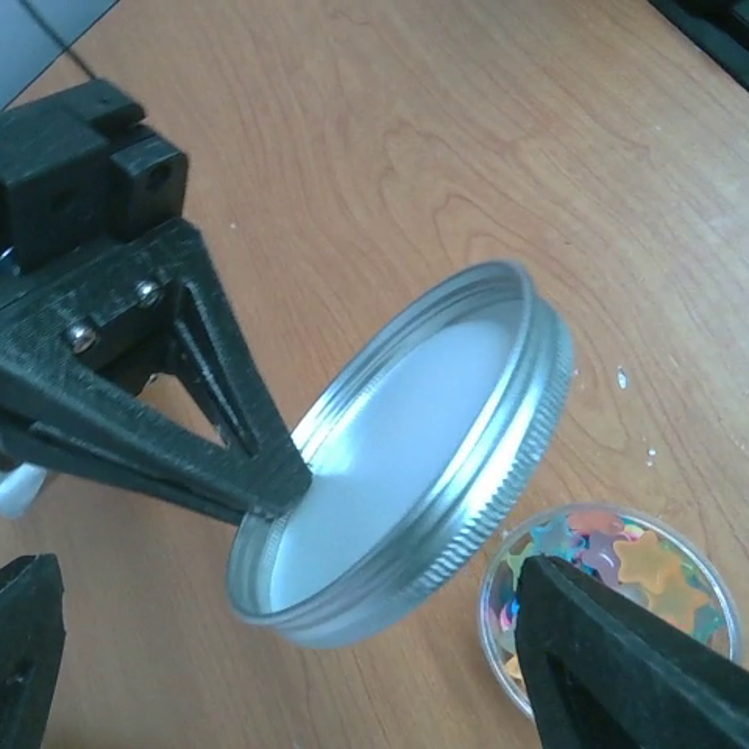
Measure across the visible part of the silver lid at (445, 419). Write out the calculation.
True size ≈ 7.4 cm
Edges: (263, 625), (548, 304)
Size in the image = √((548 − 263)² + (625 − 304)²) = 429 px
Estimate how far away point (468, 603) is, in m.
0.284
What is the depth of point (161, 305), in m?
0.160
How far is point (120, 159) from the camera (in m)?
0.143
